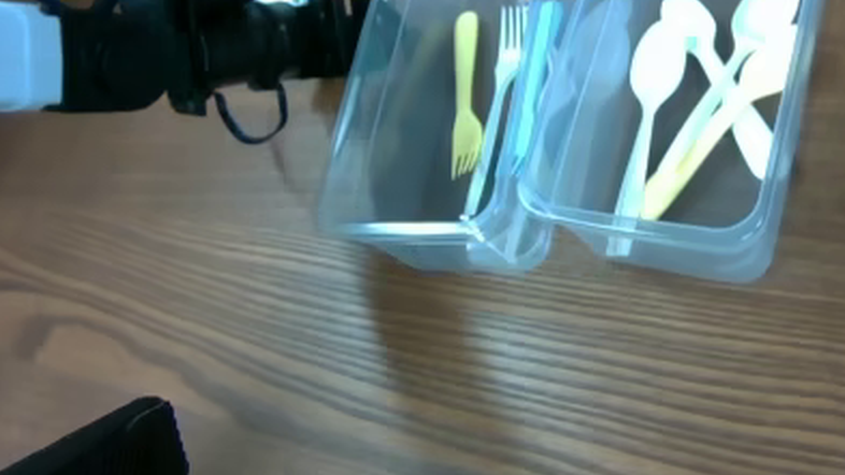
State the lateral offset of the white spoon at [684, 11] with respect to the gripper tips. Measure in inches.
right 4.5 inches

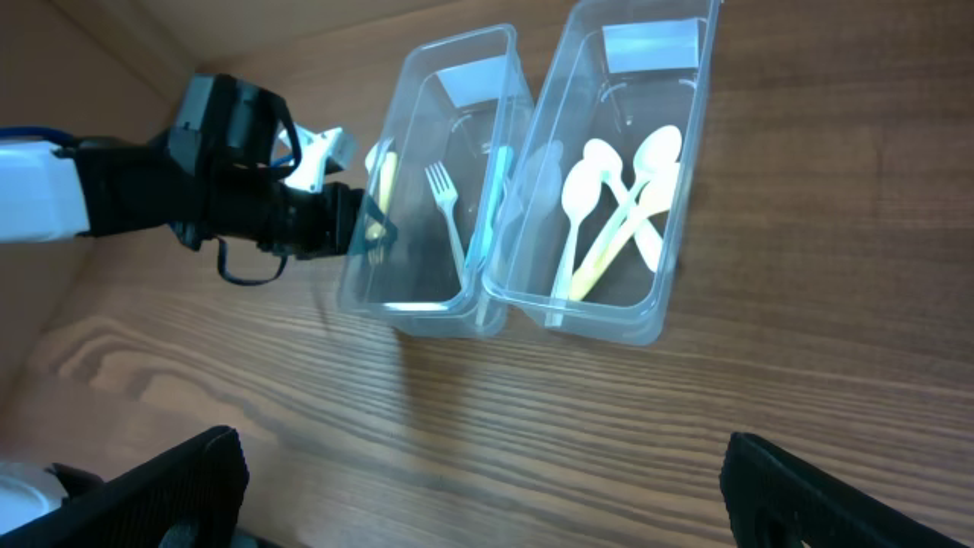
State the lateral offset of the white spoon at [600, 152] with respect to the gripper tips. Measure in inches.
right 4.5 inches

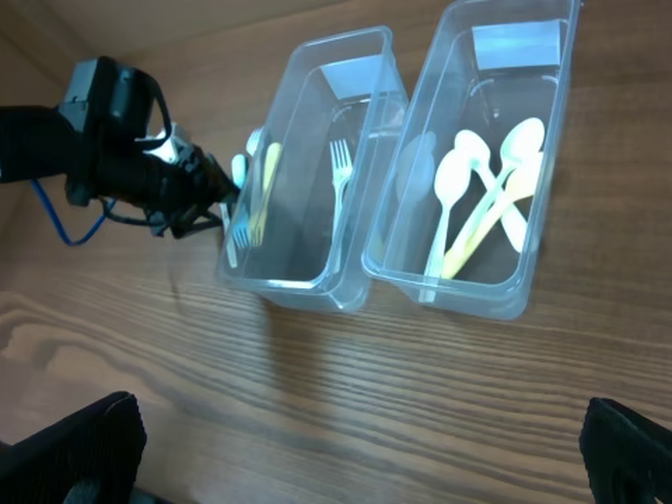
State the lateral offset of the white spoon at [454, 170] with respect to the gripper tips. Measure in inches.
right 3.7 inches

